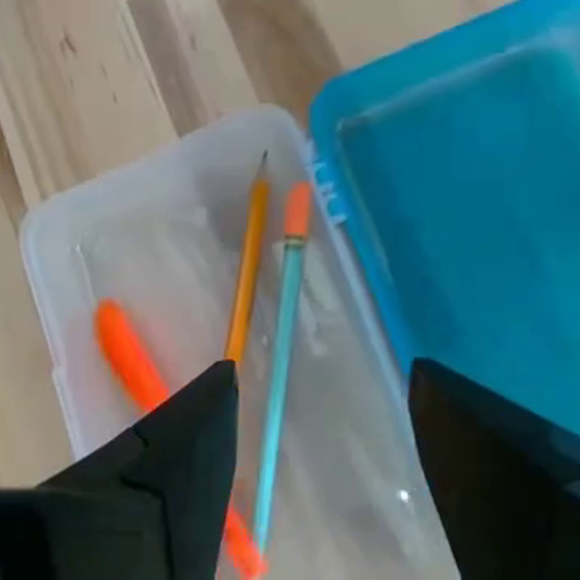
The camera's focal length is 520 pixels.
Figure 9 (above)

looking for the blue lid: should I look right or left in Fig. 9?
Right.
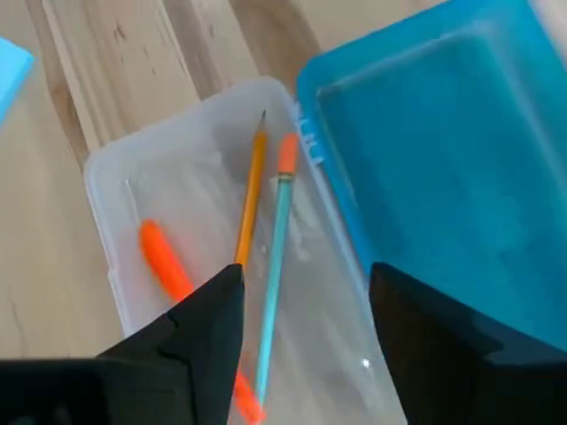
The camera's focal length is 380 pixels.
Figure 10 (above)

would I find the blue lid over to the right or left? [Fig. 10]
Right.
